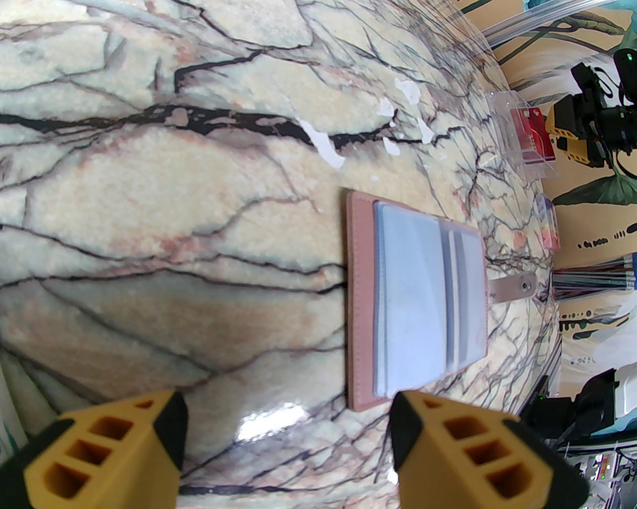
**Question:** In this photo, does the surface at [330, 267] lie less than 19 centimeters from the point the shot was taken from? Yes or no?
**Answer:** Yes

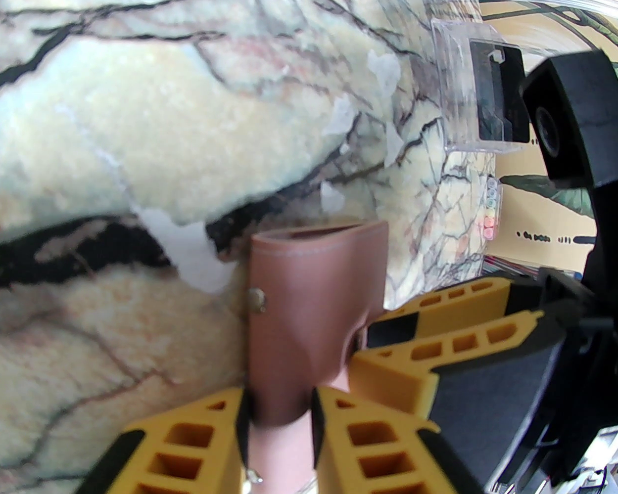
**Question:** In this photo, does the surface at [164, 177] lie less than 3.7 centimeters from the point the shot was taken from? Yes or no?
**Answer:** No

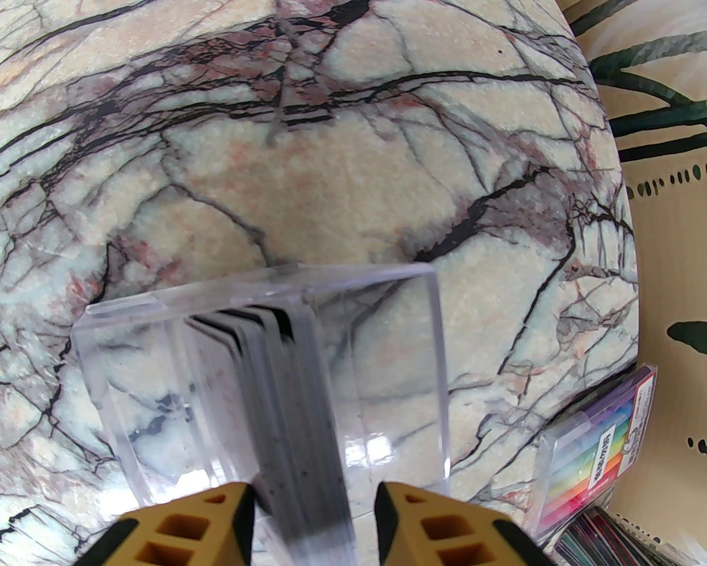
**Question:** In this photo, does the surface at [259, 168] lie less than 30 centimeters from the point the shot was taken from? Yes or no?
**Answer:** Yes

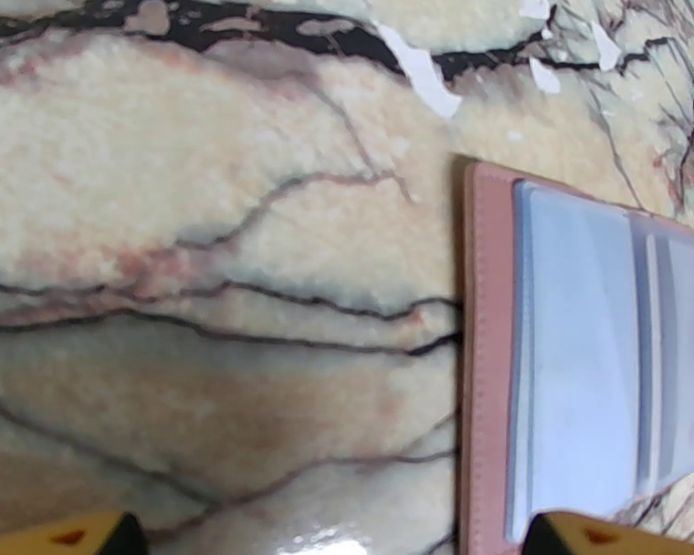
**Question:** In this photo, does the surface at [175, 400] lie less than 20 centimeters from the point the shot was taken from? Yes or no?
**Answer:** Yes

